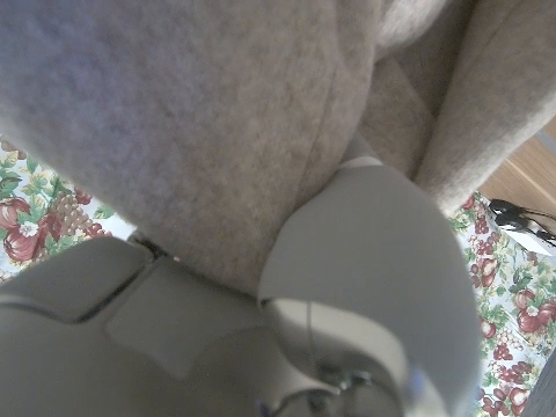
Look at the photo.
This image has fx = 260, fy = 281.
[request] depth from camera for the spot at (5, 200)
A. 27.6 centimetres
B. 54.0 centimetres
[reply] B.
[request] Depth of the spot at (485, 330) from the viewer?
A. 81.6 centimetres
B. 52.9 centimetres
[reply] A.
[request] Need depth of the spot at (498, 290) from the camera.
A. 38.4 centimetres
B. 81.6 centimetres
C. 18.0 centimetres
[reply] B.
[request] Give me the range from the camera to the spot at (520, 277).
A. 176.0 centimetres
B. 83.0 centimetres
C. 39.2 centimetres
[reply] B.
